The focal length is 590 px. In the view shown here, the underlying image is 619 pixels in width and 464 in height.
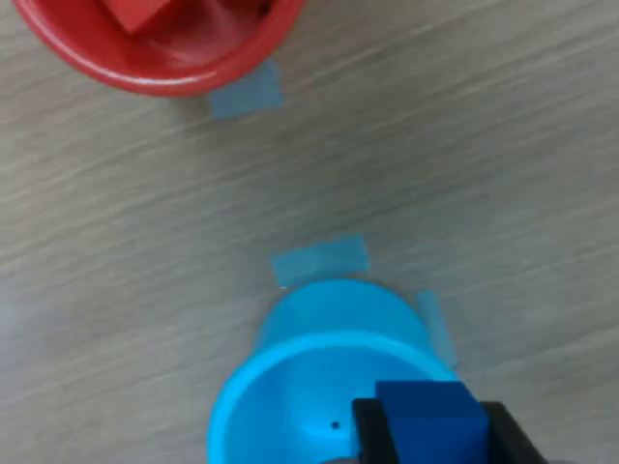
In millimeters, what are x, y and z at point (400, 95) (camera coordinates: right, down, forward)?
(39, -58, 249)

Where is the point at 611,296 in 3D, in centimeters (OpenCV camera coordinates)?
(13.7, 2.8, 26.9)

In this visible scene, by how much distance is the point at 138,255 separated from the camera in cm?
27.6

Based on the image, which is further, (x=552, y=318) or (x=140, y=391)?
(x=140, y=391)

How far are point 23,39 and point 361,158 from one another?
15.1 centimetres

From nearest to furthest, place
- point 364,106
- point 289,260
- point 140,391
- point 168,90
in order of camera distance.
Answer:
point 168,90 → point 364,106 → point 289,260 → point 140,391

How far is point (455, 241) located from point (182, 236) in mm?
124

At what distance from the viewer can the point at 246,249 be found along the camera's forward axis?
273 mm

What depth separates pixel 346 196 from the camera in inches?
10.35

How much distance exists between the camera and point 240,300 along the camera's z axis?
0.919 ft

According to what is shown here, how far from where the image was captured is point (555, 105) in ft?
0.810

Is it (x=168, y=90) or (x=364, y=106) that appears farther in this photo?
(x=364, y=106)

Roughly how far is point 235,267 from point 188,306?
31 millimetres

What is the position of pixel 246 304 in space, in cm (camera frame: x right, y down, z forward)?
(-3.0, 3.4, 28.1)

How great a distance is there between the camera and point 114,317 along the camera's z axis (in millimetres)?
286

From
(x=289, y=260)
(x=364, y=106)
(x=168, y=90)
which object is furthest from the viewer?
(x=289, y=260)

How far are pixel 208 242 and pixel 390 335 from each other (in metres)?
0.107

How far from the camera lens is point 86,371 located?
11.64 inches

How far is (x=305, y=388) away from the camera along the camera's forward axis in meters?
0.284

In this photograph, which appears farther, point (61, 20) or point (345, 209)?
point (345, 209)

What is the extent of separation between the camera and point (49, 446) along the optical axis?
30.9 centimetres

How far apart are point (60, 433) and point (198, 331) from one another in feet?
0.312

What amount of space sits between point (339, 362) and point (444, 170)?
0.334 feet
